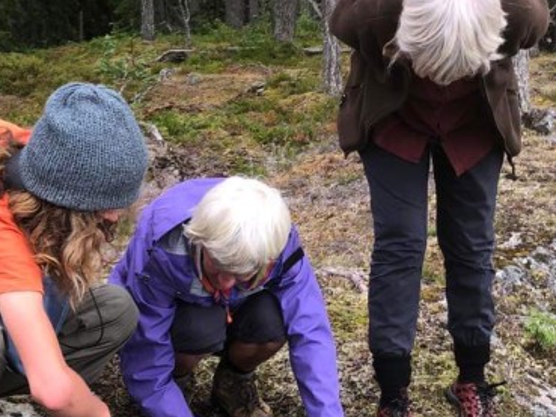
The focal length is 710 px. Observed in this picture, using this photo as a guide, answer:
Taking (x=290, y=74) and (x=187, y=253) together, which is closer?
(x=187, y=253)

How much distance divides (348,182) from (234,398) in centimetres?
400

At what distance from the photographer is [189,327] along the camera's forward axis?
239 cm

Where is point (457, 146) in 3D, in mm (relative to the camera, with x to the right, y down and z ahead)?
(648, -223, 2570)

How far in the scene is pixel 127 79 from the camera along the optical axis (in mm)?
10851

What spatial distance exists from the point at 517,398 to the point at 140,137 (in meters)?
1.99

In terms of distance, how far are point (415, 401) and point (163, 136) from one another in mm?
6313

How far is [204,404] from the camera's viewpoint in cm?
285

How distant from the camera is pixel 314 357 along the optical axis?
234 centimetres

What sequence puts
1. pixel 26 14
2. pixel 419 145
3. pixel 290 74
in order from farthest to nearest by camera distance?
1. pixel 26 14
2. pixel 290 74
3. pixel 419 145

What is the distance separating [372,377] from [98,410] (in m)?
1.39

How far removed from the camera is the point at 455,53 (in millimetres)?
2030

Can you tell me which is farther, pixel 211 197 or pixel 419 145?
pixel 419 145

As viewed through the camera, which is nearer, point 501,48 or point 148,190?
point 501,48

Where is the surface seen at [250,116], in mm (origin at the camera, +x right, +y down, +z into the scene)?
(-360, -1223, 9475)

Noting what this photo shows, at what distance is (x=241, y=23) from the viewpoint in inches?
959

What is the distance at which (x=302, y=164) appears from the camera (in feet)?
24.6

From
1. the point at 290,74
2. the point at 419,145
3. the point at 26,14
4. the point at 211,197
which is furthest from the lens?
the point at 26,14

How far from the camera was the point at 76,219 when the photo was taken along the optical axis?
1934mm

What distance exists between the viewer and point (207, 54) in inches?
565

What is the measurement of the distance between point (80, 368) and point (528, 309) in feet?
8.32

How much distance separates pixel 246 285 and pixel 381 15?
38.2 inches

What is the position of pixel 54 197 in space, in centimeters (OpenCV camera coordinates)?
(-59, -3, 188)
